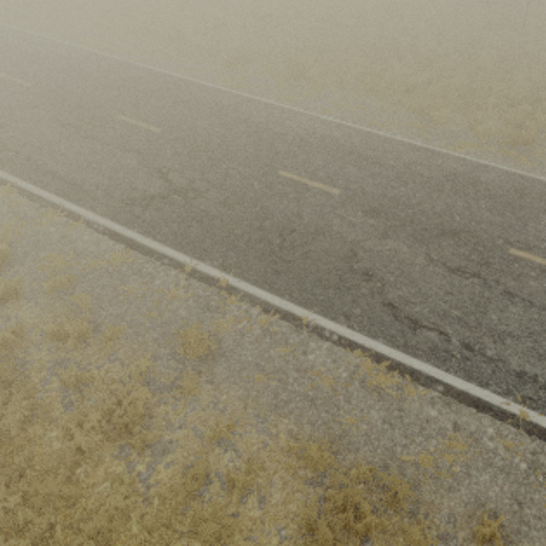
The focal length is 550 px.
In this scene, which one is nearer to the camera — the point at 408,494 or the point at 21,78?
the point at 408,494

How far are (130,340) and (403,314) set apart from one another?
15.7ft

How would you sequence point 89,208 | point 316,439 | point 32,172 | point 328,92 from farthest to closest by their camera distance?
1. point 328,92
2. point 32,172
3. point 89,208
4. point 316,439

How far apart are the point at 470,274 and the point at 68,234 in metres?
8.55

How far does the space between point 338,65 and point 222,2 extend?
34.2ft

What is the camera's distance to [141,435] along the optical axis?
8798mm

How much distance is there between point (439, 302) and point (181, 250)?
5.32 m

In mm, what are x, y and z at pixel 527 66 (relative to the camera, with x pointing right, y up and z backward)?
(9989, 8019, -19633)

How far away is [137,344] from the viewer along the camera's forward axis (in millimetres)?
10347

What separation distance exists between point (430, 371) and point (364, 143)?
7776 millimetres

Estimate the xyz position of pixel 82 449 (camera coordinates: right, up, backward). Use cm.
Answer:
(-262, -237, -894)

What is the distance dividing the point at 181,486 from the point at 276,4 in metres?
24.6

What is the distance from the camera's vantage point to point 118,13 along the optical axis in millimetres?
24882

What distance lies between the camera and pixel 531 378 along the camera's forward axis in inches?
357

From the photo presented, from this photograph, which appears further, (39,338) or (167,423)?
(39,338)

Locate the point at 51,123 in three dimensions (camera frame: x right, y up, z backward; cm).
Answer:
(-629, 438, -1625)

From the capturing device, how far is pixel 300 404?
9250mm

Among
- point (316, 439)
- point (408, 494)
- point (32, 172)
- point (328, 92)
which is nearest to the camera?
point (408, 494)

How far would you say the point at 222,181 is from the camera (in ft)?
44.9

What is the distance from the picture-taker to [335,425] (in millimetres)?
8939

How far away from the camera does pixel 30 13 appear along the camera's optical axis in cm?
2536

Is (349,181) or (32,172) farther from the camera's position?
(32,172)

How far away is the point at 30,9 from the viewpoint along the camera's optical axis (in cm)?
2525
